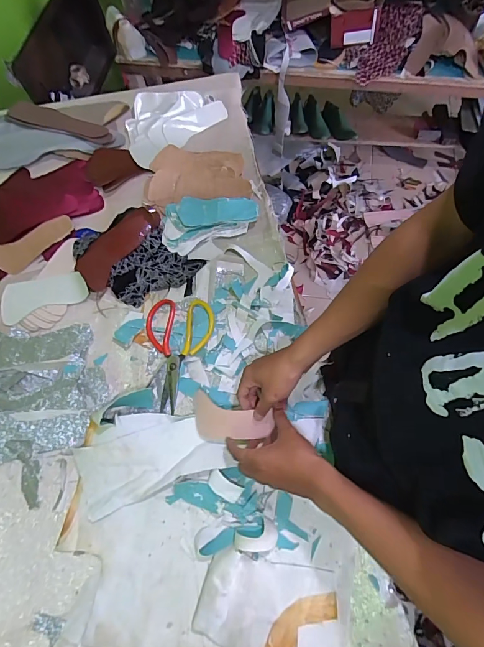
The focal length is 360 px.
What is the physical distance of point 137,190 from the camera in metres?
0.81

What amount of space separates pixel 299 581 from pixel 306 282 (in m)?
1.13

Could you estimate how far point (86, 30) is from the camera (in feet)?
4.63

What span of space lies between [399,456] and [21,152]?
931mm

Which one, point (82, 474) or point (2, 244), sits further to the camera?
point (2, 244)

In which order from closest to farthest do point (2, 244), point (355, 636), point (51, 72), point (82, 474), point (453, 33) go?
point (355, 636)
point (82, 474)
point (2, 244)
point (453, 33)
point (51, 72)

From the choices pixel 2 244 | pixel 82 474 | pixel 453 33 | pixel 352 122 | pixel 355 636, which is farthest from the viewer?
pixel 352 122

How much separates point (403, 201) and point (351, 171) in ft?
0.97

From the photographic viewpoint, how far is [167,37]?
42.41 inches

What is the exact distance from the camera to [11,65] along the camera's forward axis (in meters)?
1.10

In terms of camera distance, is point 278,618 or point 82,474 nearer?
point 278,618

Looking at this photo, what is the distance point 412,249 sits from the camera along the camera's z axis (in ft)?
1.27

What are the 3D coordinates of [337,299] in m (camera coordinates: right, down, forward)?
(0.124, -0.033, 0.459)

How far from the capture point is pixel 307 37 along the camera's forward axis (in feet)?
3.40

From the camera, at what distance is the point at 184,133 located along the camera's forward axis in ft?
2.71

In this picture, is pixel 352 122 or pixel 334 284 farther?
pixel 352 122

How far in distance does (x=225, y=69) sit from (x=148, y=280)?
794 millimetres

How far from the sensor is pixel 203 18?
40.45 inches

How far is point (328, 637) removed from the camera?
21.10 inches

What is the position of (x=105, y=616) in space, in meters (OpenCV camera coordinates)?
(-0.192, 0.413, 0.578)

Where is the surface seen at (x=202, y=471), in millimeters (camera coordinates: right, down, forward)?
(-59, 231, 608)

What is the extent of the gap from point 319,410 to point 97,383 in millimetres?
389

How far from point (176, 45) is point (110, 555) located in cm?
132.7
